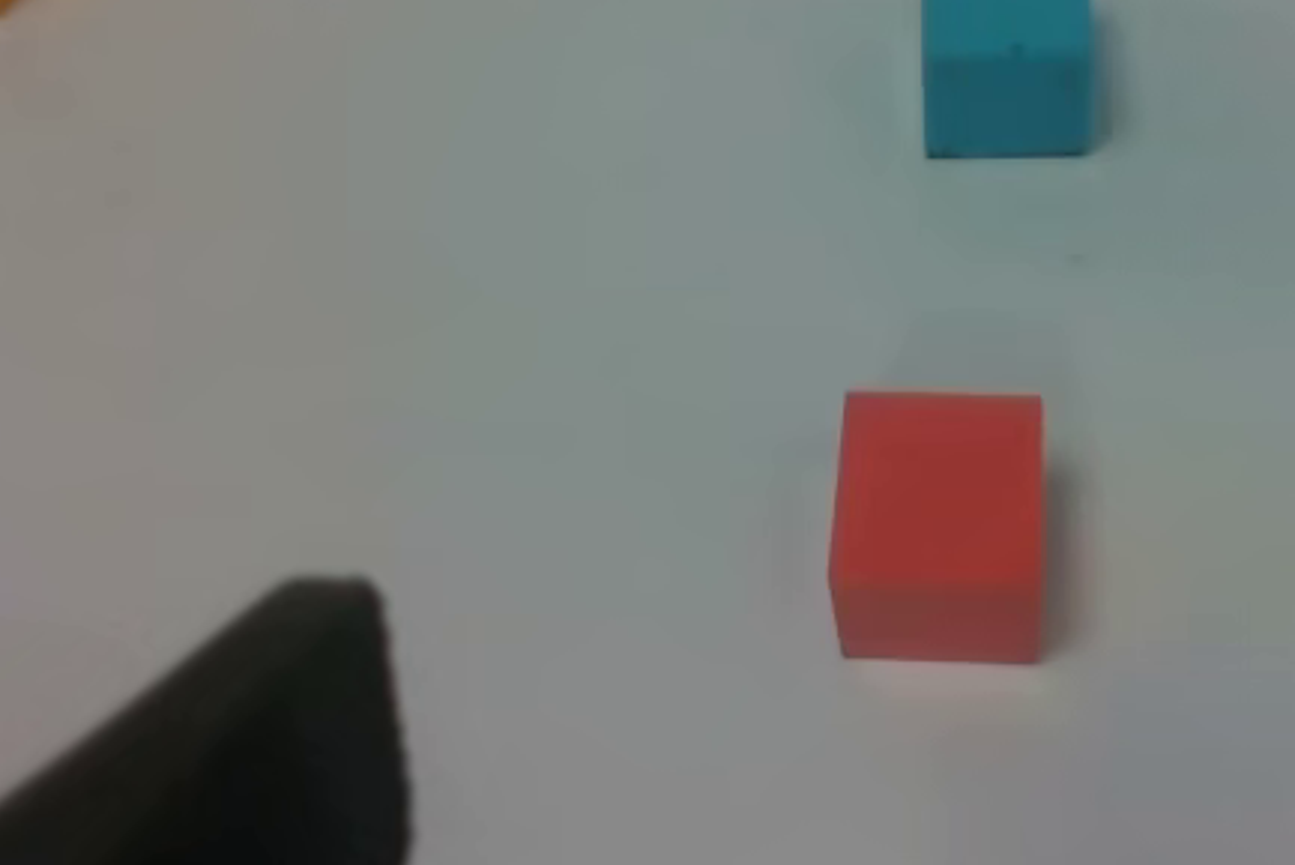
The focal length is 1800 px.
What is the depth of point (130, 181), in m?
0.420
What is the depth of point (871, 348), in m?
0.387
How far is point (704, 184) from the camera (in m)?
0.415
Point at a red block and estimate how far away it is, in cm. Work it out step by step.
Location: (937, 549)
Edges: (934, 658), (940, 395)
Apparent size = √((940 - 934)² + (658 - 395)²) = 263 px
Actual size ≈ 4.9 cm
Depth = focal length × actual size / apparent size = 1800 × 4.9 / 263 = 33.5 cm
